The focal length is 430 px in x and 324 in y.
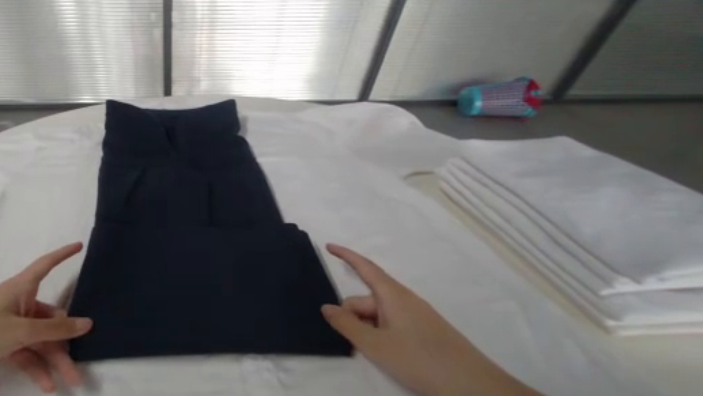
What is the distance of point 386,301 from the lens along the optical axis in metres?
0.35

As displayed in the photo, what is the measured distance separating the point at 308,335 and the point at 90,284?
0.18 metres

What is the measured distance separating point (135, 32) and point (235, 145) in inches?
140.10

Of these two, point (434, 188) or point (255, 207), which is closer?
point (255, 207)

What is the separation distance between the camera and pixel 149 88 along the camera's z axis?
299.9 centimetres

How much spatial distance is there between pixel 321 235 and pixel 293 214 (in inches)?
1.85

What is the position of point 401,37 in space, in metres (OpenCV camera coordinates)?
(0.277, -1.164, 2.563)

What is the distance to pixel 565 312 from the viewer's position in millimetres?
468

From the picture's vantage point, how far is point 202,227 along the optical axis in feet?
1.34

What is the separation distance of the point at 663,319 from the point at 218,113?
51.0cm

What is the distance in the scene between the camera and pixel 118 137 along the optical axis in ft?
1.71

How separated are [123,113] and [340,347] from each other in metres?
0.47

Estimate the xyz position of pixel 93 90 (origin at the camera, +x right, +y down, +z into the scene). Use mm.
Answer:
(-2328, -1346, 3522)

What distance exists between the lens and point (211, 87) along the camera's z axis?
3.65m

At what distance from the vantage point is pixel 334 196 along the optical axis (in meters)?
0.54

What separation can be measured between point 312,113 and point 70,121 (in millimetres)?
397

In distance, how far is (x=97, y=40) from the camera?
12.918 ft

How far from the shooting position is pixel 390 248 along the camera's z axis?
47.9cm

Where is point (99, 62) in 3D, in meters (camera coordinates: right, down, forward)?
(-2.499, -1.897, 3.869)
